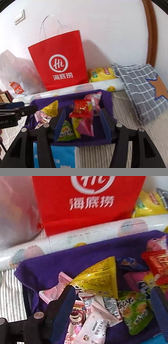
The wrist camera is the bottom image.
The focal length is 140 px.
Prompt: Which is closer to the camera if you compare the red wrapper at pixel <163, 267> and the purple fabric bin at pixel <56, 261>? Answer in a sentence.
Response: The red wrapper at pixel <163, 267> and the purple fabric bin at pixel <56, 261> differ in depth, and the closer of them is the red wrapper.

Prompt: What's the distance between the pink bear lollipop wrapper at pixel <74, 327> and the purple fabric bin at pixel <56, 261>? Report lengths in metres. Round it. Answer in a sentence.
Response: The segment joining the pink bear lollipop wrapper at pixel <74, 327> and the purple fabric bin at pixel <56, 261> has a length of 0.13 metres.

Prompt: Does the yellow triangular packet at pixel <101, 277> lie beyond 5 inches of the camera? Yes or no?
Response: yes

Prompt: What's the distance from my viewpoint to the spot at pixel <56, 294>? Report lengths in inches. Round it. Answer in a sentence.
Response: Along the camera's viewing axis, the spot at pixel <56, 294> is 9 inches out.

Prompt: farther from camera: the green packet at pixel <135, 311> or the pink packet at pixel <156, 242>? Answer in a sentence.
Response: In terms of distance to the camera, between the green packet at pixel <135, 311> and the pink packet at pixel <156, 242> the larger belongs to the pink packet.

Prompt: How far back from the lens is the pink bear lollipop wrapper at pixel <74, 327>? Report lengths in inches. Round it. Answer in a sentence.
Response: From the lens, the pink bear lollipop wrapper at pixel <74, 327> is about 8 inches away.

